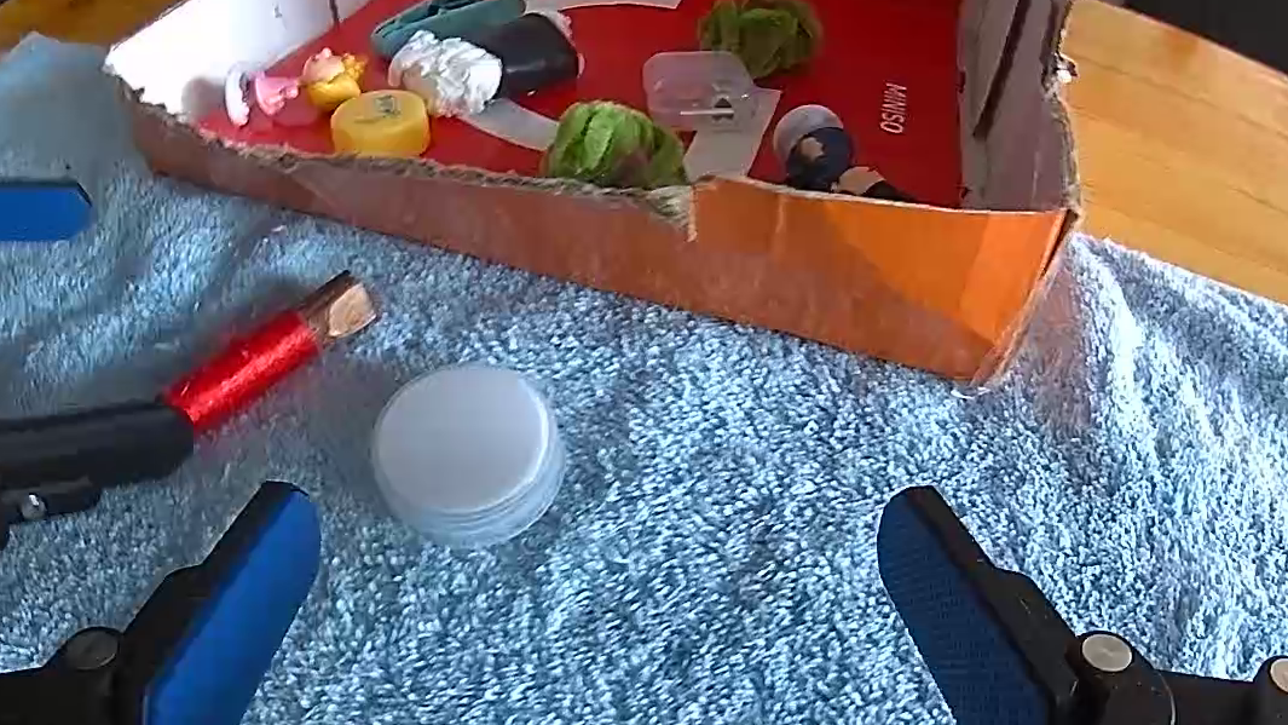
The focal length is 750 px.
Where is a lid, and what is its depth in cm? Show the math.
Location: (468, 453)
Opposite edges: (375, 482), (558, 432)
Span in the image = √((558 − 375)² + (482 − 432)²) = 190 px
Physical span ≈ 3.5 cm
Distance = focal length × physical span ÷ span in the image = 750 × 3.5 ÷ 190 = 13.8 cm
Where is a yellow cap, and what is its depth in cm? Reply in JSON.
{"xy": [383, 122], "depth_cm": 19.7}
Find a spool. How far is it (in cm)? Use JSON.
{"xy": [249, 362], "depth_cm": 15.4}
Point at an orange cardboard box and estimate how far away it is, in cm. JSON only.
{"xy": [842, 266], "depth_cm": 13.0}
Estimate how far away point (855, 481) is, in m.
0.137
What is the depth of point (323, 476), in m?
0.144
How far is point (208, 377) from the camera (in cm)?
14.9
